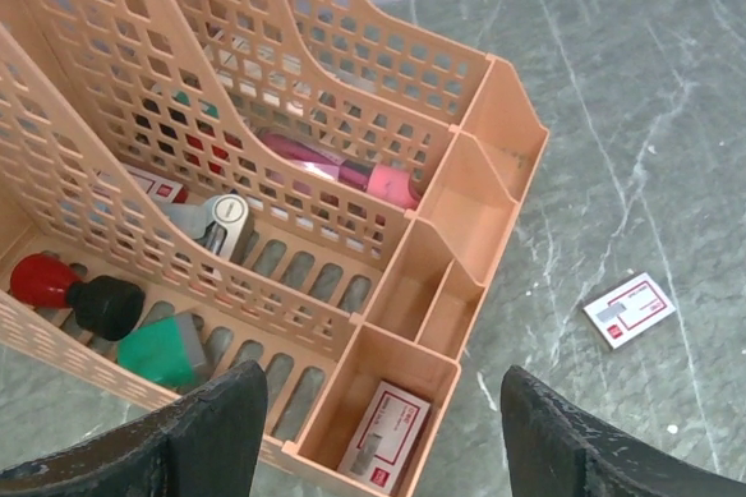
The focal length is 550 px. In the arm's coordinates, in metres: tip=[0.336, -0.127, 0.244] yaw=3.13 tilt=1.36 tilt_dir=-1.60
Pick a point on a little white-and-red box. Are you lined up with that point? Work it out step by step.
Little white-and-red box: pixel (381, 443)
Spot straight below the gripper: (357, 490)
Offset right in the image ≈ 0.014 m
Offset up in the image ≈ 0.032 m
Image right, in the arm's axes = (cos(yaw), sin(yaw)) = (cos(3.13), sin(3.13)) = (-1.000, 0.012)
Image up, in the arm's axes = (-sin(yaw), cos(yaw)) = (-0.012, -1.000)
Move = offset right · image right + offset up · image up = 0.014 · (-1.000, 0.012) + 0.032 · (-0.012, -1.000) = (-0.014, -0.032) m
Goal = tip + move = (0.336, -0.127) + (-0.014, -0.032) = (0.322, -0.159) m
Distance to move = √((-0.014)² + (-0.032)²) = 0.035 m
Lined up (within 0.02 m)? 0.035 ≥ 0.02, so no
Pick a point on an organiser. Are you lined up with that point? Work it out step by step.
Organiser: pixel (42, 90)
Spot straight below the gripper: (357, 490)
Offset right in the image ≈ -0.147 m
Offset up in the image ≈ 0.133 m
Image right, in the arm's axes = (cos(yaw), sin(yaw)) = (cos(3.13), sin(3.13)) = (-1.000, 0.012)
Image up, in the arm's axes = (-sin(yaw), cos(yaw)) = (-0.012, -1.000)
Move = offset right · image right + offset up · image up = -0.147 · (-1.000, 0.012) + 0.133 · (-0.012, -1.000) = (0.145, -0.135) m
Goal = tip + move = (0.336, -0.127) + (0.145, -0.135) = (0.481, -0.262) m
Distance to move = √(0.145² + (-0.135)²) = 0.198 m
Lined up (within 0.02 m)? 0.198 ≥ 0.02, so no
